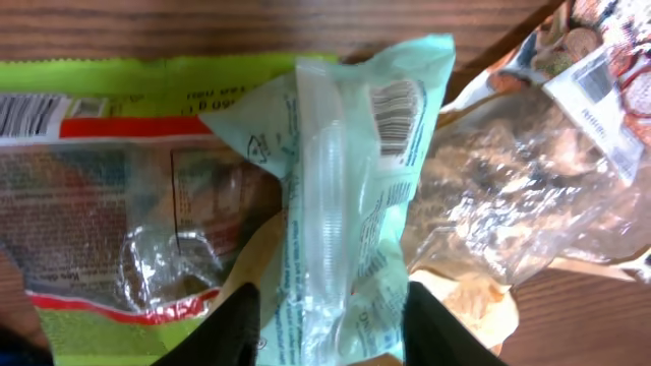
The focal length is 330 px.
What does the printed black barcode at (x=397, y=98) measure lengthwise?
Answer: roughly 2.1 cm
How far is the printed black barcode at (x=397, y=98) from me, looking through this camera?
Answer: roughly 9.9 cm
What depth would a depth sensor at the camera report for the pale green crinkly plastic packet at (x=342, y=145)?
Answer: roughly 9.0 cm
